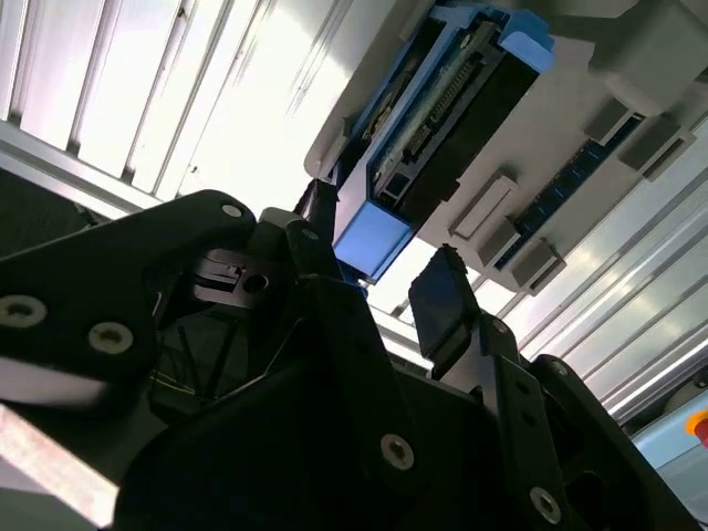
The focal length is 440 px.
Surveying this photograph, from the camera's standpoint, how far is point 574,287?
36.9 centimetres

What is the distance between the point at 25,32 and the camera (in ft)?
0.901

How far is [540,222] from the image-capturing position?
303 mm

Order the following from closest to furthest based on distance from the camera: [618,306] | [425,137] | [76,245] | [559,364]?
[76,245]
[559,364]
[425,137]
[618,306]

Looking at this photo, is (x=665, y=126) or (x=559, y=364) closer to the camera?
(x=559, y=364)

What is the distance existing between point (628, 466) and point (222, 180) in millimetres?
299

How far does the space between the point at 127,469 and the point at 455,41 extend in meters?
0.167

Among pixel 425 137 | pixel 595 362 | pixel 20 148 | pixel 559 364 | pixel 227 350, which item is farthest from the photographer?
pixel 227 350

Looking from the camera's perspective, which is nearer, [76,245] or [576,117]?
[76,245]

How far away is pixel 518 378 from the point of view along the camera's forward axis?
0.095 meters

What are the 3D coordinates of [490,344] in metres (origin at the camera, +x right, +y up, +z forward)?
(0.034, -0.020, 0.109)

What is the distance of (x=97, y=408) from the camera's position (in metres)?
0.059

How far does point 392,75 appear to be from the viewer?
9.96 inches

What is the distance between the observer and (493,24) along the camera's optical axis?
13.2cm

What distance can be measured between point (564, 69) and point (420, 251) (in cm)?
15.9

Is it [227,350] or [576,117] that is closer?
[576,117]

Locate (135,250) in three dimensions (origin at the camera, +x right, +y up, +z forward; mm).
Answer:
(-39, 2, 79)

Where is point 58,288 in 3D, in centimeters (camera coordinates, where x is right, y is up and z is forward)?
(-4.4, -0.4, 6.5)

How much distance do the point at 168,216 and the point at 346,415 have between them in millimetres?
56

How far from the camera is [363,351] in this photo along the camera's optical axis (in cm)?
7.9

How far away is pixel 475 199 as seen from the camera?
0.317 metres

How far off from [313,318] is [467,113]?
0.315 feet

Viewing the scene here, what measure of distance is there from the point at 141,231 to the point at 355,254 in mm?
95
